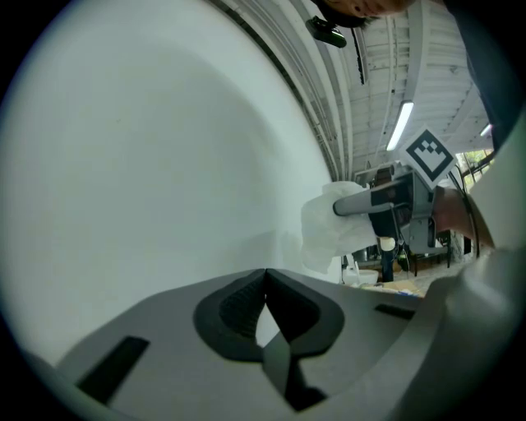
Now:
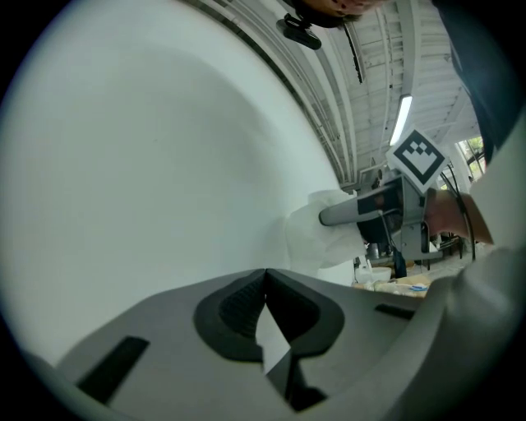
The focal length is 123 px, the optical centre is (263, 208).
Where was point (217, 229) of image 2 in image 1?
[165, 197]
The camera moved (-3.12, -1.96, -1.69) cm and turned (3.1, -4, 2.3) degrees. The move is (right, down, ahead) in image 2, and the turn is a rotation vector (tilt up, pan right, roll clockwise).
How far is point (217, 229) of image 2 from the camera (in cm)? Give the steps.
Same point in image 1: (165, 197)
Lens distortion: too large to triangulate
Estimated depth ≈ 10.5 cm
